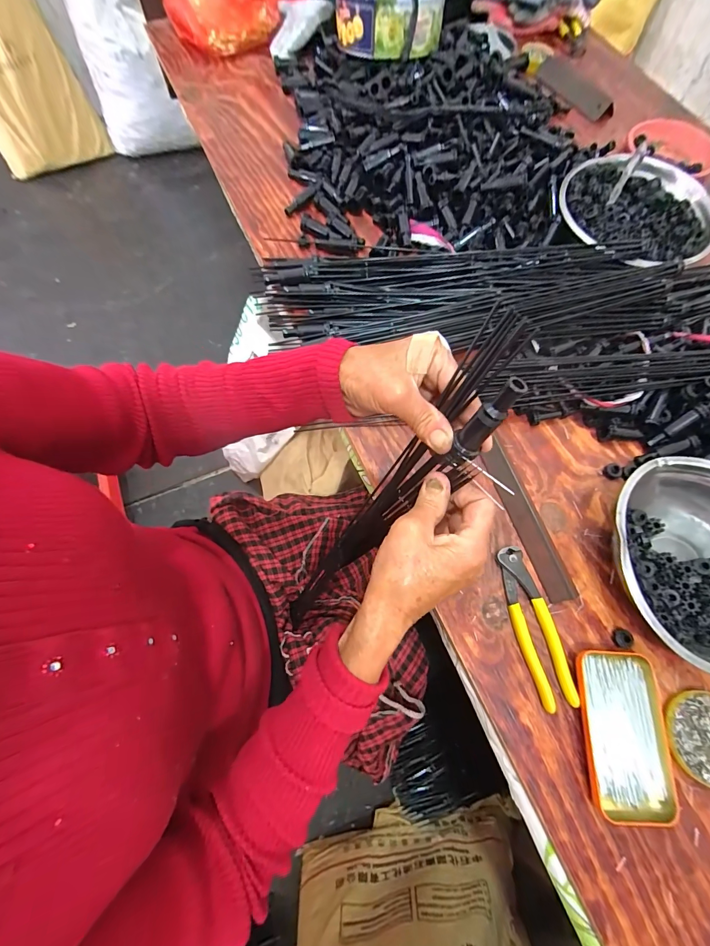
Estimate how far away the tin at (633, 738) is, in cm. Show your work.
Edge pixels: (613, 651), (639, 825)
Physical size ≈ 17.3 cm
Apparent size = √((639 - 613)² + (825 - 651)²) = 176 px
Focal length ≈ 360 px
Distance from the camera = focal length · physical size / apparent size = 360 · 17.3 / 176 = 35.4 cm
